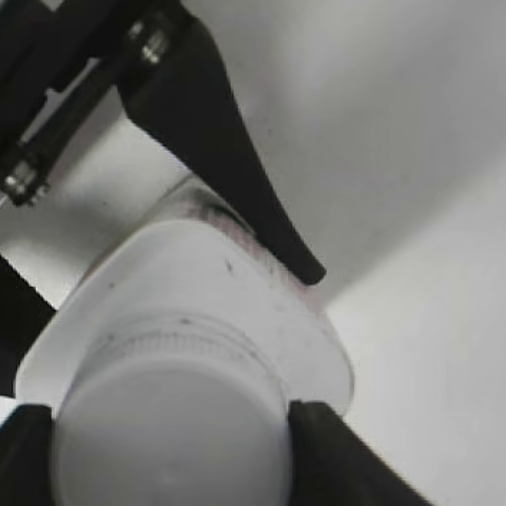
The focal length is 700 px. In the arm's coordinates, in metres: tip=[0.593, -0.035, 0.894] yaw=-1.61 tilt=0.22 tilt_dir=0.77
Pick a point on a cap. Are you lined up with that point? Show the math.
Cap: pixel (165, 486)
Going straight down, the gripper lands at: (173, 457)
Error right in the image: about 0.001 m
Error up in the image: about 0.002 m
Image right, in the arm's axes = (cos(yaw), sin(yaw)) = (cos(-1.61), sin(-1.61)) = (-0.039, -0.999)
Image up, in the arm's axes = (-sin(yaw), cos(yaw)) = (0.999, -0.039)
Move = error right * image right + error up * image up = 0.001 * (-0.039, -0.999) + 0.002 * (0.999, -0.039) = (0.002, -0.001) m
Goal = tip + move = (0.593, -0.035) + (0.002, -0.001) = (0.595, -0.036) m
Length of the move = sqrt(0.002^2 + (-0.001)^2) = 0.002 m
Lined up (within 0.02 m)? 0.002 < 0.02, so yes
